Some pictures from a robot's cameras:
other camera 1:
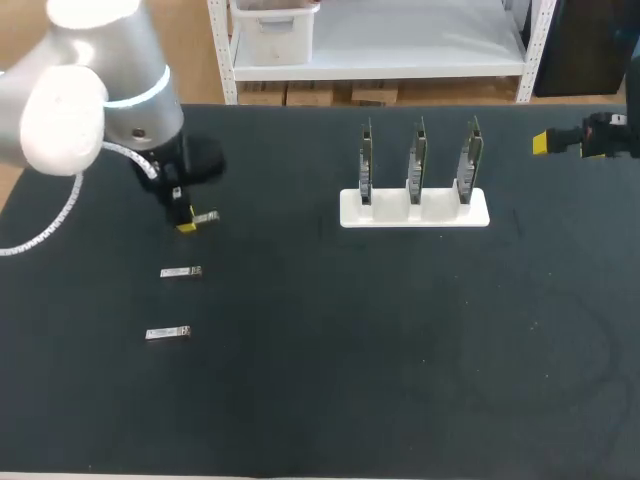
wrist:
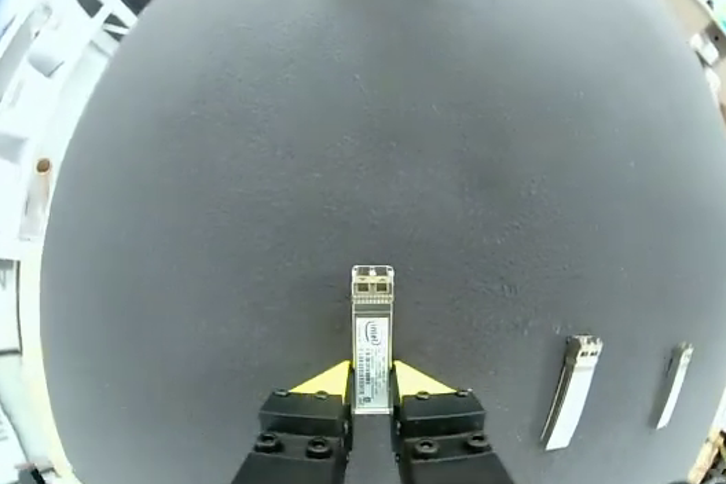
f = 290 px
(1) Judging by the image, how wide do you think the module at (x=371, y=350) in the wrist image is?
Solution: 0.5 in
